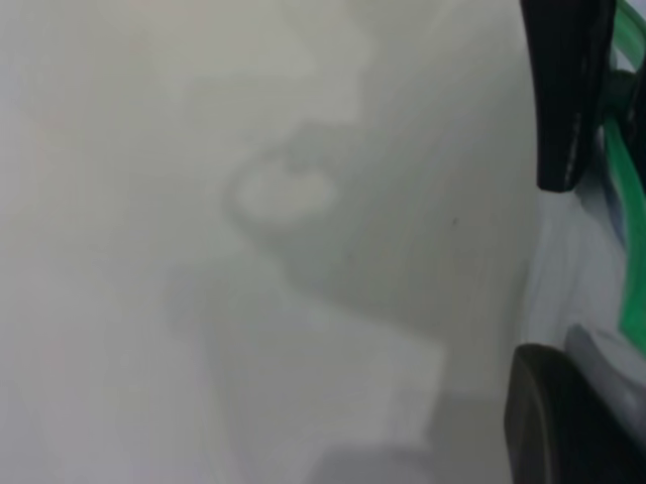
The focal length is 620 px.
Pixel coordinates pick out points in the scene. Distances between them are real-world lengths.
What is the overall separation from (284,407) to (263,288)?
0.052m

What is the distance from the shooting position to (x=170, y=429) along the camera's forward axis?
0.831ft

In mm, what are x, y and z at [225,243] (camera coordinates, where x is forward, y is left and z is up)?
(280, 47, 3)

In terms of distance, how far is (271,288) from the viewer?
0.883 feet

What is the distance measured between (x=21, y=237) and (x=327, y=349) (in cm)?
16.0

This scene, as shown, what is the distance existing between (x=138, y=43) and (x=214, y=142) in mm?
79

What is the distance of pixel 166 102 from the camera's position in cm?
31.5

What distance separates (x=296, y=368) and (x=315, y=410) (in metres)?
0.019

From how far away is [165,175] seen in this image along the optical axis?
298mm

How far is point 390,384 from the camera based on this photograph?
0.820 ft

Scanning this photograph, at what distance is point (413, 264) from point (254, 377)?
3.22 inches

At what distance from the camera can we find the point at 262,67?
317mm

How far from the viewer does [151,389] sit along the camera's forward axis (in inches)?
10.27

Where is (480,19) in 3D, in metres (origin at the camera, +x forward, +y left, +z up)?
(0.310, -0.075, 0.115)

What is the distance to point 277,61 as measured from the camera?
318 millimetres

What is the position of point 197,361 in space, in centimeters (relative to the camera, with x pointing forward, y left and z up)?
(26.1, 5.6, -4.7)

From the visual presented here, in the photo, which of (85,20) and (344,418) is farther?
(85,20)

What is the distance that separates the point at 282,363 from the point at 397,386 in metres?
0.048

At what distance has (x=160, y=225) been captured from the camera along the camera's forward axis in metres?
0.288

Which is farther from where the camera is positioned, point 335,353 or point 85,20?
point 85,20
